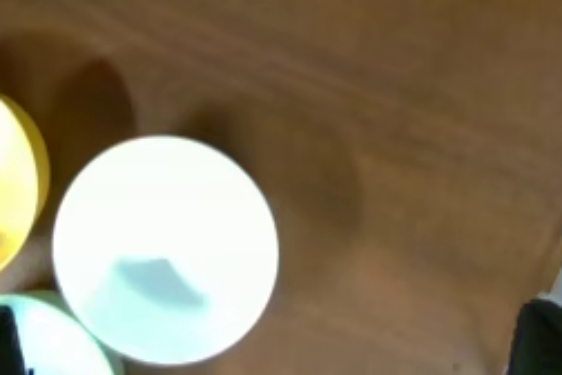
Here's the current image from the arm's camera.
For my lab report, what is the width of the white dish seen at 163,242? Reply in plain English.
The breadth of the white dish seen at 163,242 is about 12.1 cm.
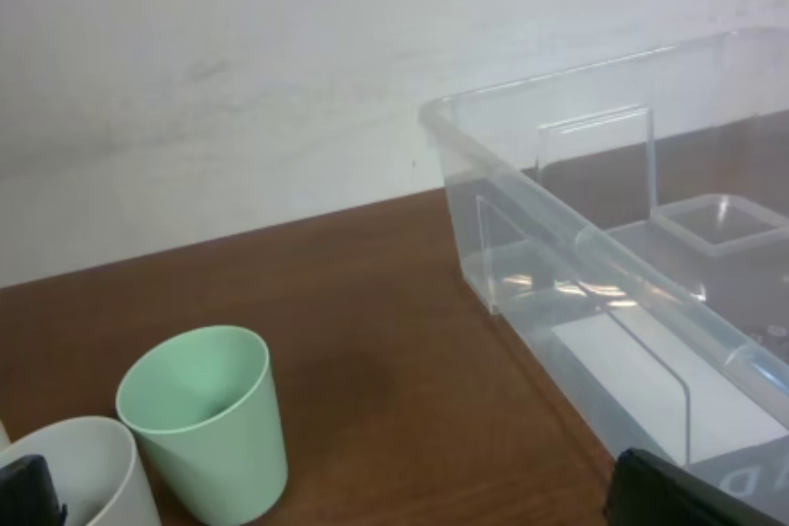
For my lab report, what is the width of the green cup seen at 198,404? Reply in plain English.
The breadth of the green cup seen at 198,404 is about 6.6 cm.
